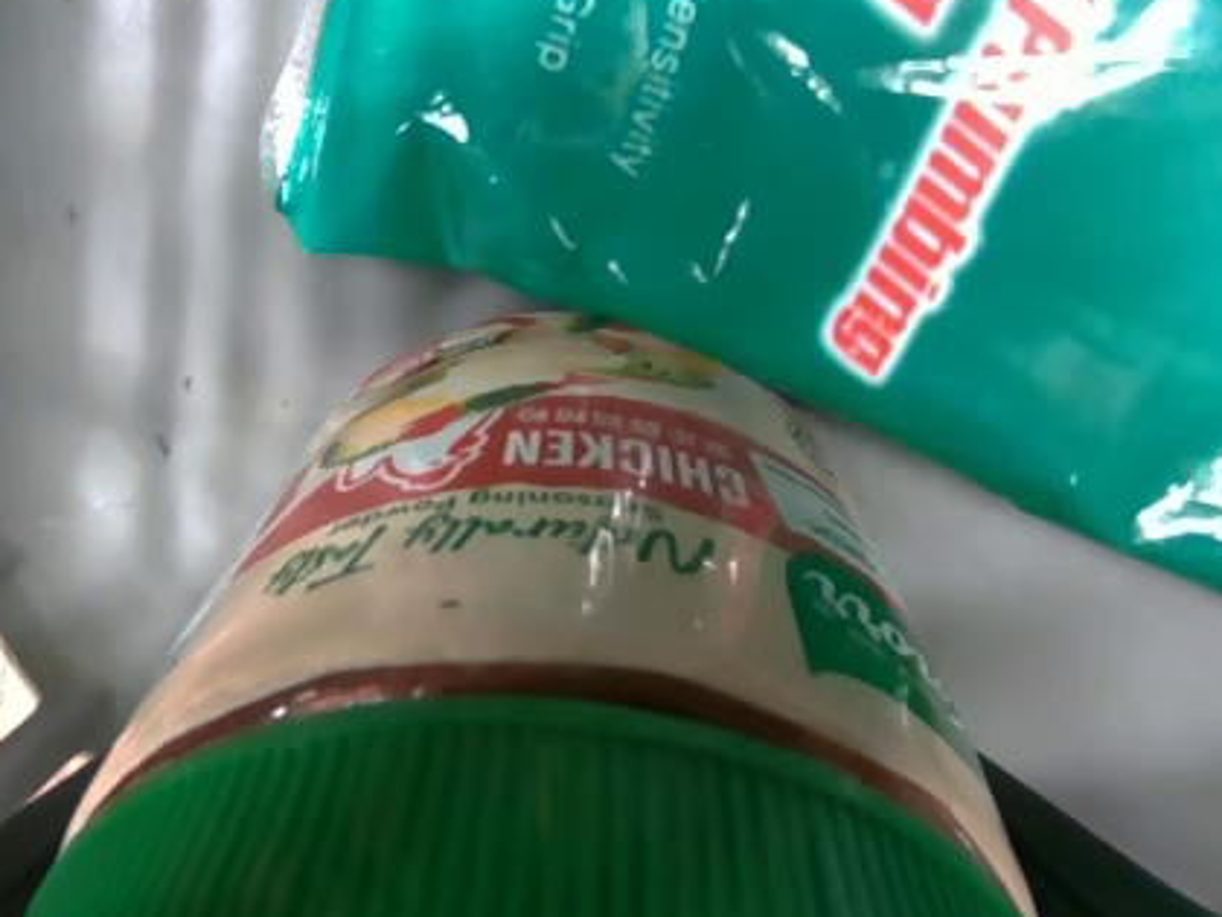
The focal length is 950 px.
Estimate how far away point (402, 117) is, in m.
0.10
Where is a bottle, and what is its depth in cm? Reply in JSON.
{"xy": [545, 723], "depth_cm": 5.4}
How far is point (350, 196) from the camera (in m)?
0.10
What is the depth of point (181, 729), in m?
0.06
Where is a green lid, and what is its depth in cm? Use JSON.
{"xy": [472, 825], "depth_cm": 5.0}
